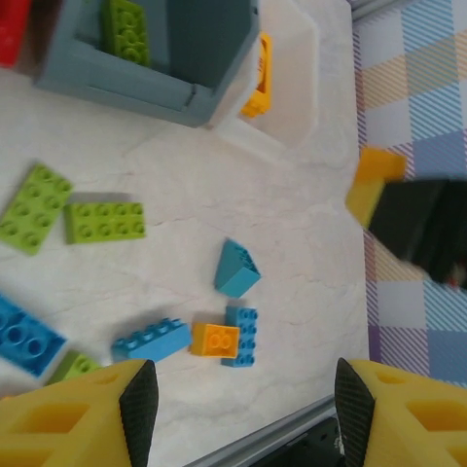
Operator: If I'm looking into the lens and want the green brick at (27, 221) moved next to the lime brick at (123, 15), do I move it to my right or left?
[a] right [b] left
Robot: b
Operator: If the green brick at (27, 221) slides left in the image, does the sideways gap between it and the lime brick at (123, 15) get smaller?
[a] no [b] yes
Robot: a
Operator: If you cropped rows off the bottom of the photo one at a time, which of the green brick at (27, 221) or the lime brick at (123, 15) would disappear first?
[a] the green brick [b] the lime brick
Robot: a
